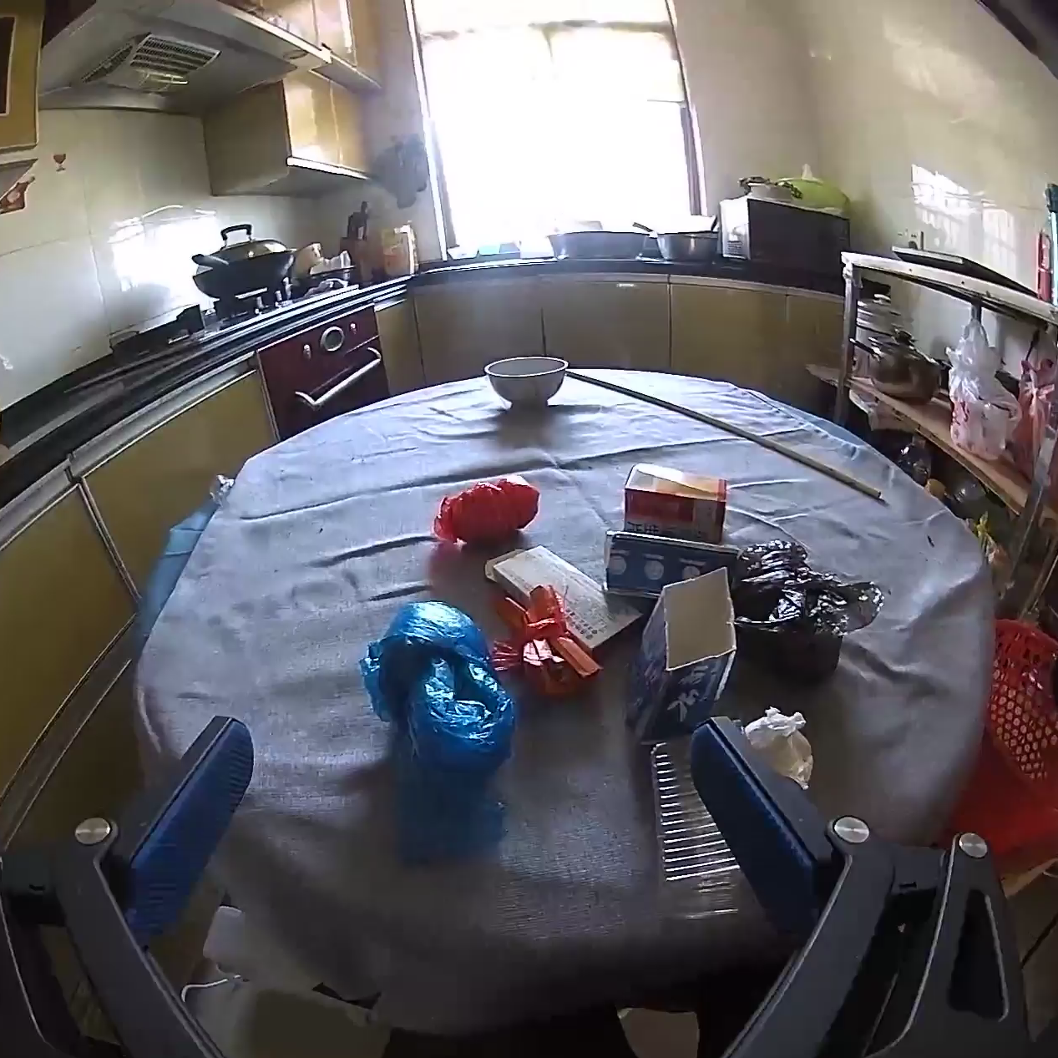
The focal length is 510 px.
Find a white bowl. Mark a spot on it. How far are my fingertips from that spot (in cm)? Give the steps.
Where the fingertips would meet: pixel (467, 706), depth ≈ 13.1 cm
White bowl: pixel (525, 381), depth ≈ 65.6 cm
Ahead = object depth - fingertip depth = 65.6 - 13.1 = 52.5 cm
Right of the fingertips ≈ 7.7 cm
Down from the fingertips ≈ -29.4 cm
Distance = √(ahead² + right² + down²) = √(52.5² + 7.7² + (-29.4)²) = 60.7 cm
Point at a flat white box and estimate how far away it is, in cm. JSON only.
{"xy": [565, 587], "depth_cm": 33.7}
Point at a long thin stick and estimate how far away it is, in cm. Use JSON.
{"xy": [762, 442], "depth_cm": 53.6}
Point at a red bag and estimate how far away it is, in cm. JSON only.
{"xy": [489, 508], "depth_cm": 40.2}
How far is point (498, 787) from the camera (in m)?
0.241
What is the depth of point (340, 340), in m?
1.069
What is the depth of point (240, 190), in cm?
125.7
